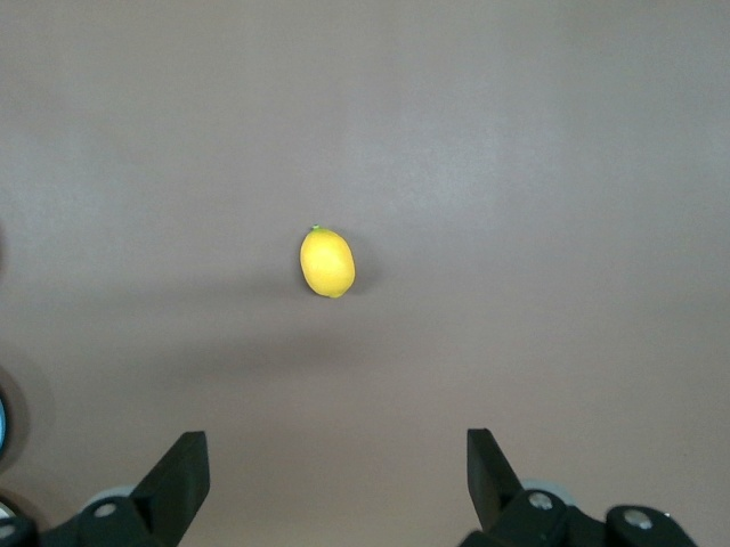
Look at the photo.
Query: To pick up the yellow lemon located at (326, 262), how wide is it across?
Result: approximately 8.2cm
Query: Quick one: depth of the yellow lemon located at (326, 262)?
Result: approximately 52.1cm
